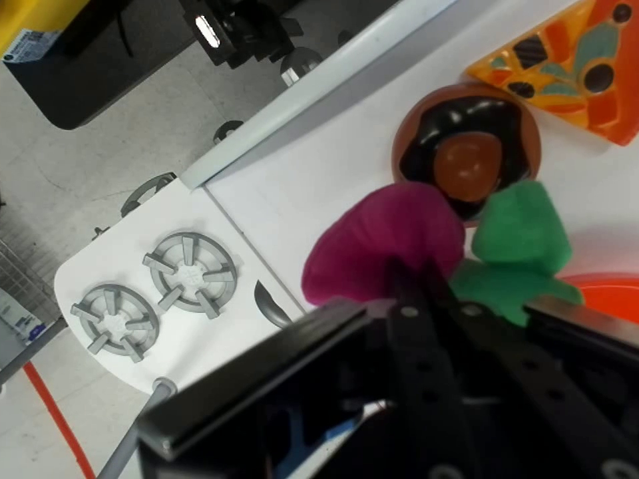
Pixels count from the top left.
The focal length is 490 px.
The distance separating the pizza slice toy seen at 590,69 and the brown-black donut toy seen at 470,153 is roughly 5.2 centimeters.
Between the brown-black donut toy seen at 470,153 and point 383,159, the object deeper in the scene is point 383,159.
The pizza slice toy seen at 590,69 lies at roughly 18.1 centimeters from the camera.
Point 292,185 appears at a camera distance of 24.1 centimeters.
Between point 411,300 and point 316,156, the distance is 11.6 centimeters.
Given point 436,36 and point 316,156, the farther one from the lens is point 316,156.
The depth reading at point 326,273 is 18.0 centimeters.
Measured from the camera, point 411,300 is 13.4 centimeters away.
